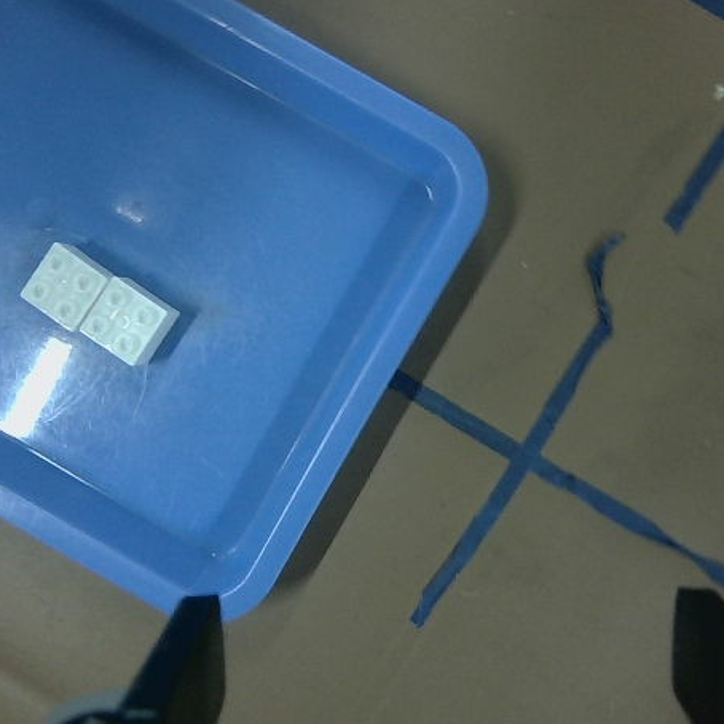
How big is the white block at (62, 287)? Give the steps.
Actual span ≈ 3.4 cm
Opposite edges: (46, 312), (85, 256)
Span in the image = √((85 - 46)² + (312 - 256)²) = 68 px
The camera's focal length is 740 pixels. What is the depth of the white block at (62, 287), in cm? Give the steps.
Distance from the camera = focal length × actual span / span in the image = 740 × 3.4 / 68 = 37.0 cm
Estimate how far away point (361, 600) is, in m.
0.376
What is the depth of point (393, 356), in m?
0.341
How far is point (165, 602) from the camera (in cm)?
34.9
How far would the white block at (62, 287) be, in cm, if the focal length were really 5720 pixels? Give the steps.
Distance from the camera = focal length × actual span / span in the image = 5720 × 3.4 / 68 = 286.0 cm
